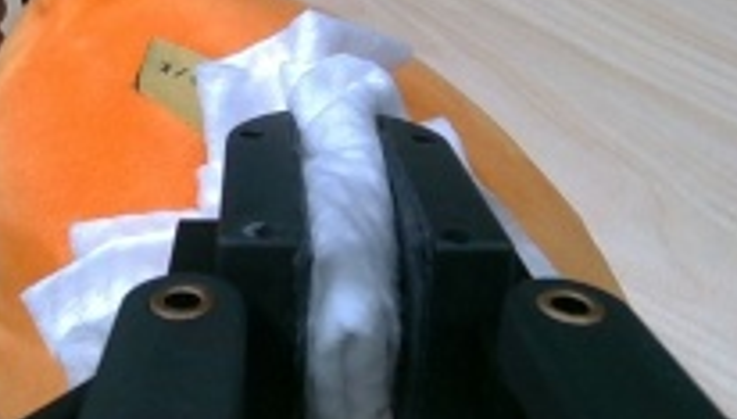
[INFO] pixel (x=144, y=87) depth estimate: 12.4 centimetres
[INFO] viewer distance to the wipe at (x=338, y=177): 9.4 centimetres
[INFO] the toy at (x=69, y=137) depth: 12.0 centimetres
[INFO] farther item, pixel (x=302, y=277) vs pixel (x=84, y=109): pixel (x=84, y=109)
